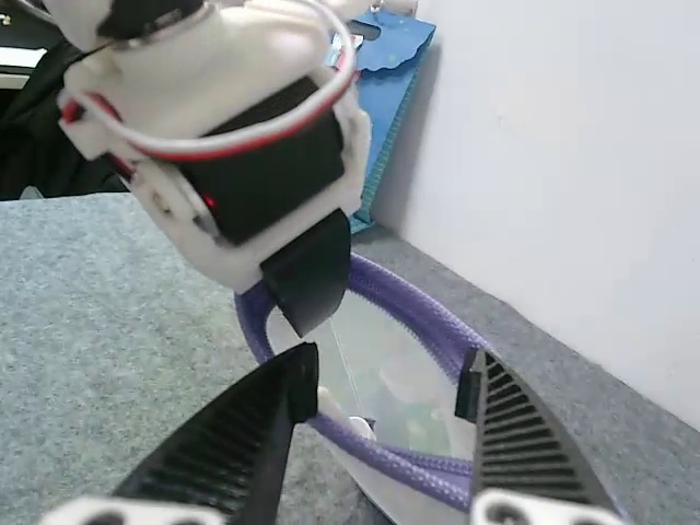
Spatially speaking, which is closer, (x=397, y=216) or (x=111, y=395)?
(x=111, y=395)

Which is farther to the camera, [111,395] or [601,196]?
[601,196]

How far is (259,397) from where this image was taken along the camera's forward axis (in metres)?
0.097

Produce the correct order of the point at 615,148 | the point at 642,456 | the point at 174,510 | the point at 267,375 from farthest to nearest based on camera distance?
1. the point at 615,148
2. the point at 642,456
3. the point at 267,375
4. the point at 174,510

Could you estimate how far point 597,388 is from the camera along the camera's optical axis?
41.7 cm

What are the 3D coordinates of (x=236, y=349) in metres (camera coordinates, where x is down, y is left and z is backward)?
(0.065, 0.093, -0.370)

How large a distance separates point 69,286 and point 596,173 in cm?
46.1

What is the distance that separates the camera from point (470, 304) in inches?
19.17

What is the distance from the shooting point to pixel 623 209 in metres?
0.440

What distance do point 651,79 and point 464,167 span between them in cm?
19.8

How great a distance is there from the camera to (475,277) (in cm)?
56.3

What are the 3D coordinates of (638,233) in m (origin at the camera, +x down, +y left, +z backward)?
(-0.026, -0.243, -0.434)

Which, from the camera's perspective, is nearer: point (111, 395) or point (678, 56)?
point (111, 395)

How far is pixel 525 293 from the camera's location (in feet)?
1.708

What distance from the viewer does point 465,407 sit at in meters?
0.117

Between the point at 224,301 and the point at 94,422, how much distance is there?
0.465 ft

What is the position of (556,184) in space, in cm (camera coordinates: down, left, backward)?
(-7.7, -19.0, -48.2)

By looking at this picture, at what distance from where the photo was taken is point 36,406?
29.7 cm

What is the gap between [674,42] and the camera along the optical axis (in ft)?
1.287

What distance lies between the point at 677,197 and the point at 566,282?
123 millimetres

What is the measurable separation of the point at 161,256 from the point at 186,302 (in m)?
0.072

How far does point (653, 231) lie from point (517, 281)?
14.0 centimetres

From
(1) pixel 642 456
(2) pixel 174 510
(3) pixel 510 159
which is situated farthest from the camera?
(3) pixel 510 159
